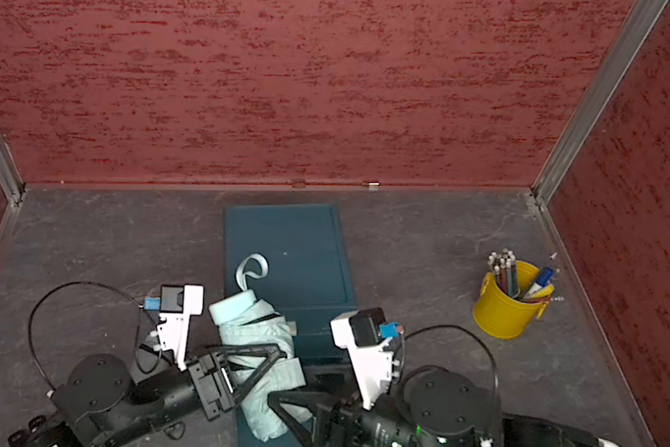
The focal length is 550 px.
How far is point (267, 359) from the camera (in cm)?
60.8
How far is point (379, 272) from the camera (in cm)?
109.8
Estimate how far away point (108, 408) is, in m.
0.500
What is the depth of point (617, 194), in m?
1.026
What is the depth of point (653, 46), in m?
0.940
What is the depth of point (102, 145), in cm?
118.9
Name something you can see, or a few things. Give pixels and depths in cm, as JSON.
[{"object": "yellow pen cup", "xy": [526, 273], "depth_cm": 97.7}, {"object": "pens in cup", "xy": [504, 262], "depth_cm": 89.4}]
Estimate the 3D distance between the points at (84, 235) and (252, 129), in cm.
41.2
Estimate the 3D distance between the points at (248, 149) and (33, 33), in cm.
46.3
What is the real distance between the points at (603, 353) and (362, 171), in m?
0.582
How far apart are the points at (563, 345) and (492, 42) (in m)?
0.560
